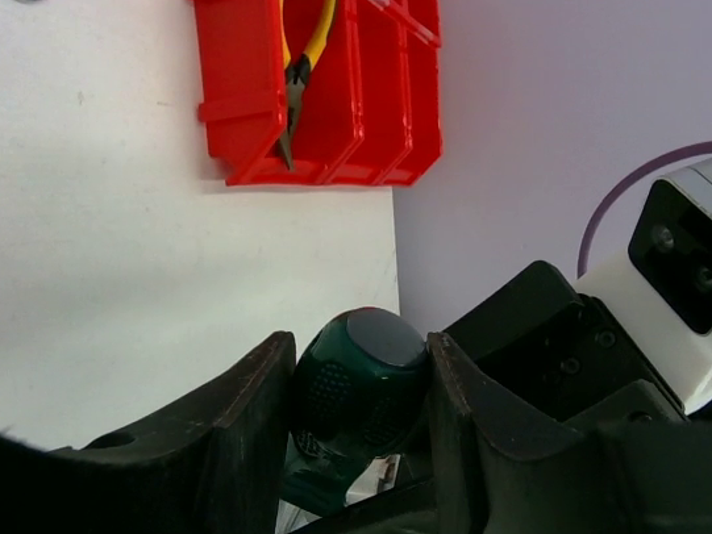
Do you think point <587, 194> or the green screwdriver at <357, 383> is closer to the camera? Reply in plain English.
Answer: The green screwdriver at <357, 383> is the nearer one.
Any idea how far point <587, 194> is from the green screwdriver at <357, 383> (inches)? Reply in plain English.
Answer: The distance is about 24.4 in.
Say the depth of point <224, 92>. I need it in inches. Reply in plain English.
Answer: I'd say 15.2 in.
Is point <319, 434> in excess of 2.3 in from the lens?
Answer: Yes.
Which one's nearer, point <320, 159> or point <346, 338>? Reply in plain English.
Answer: Point <346, 338> sits closer.
